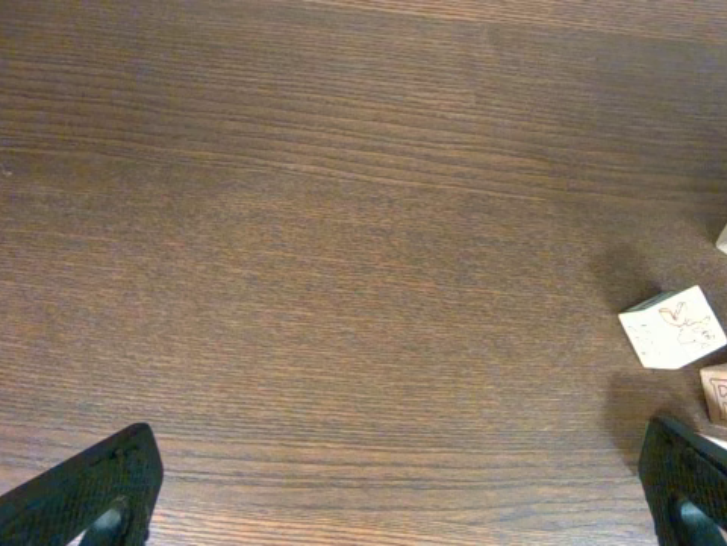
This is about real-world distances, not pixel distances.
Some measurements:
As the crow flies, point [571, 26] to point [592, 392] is 0.213 m.
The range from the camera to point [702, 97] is 0.271 m.
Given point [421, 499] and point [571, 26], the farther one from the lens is point [571, 26].
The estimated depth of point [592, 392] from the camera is 0.246 m.
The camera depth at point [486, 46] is 0.285 m.
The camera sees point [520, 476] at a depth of 0.242 m.
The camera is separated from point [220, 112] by 0.288 m.
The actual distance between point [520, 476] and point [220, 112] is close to 0.256 m.
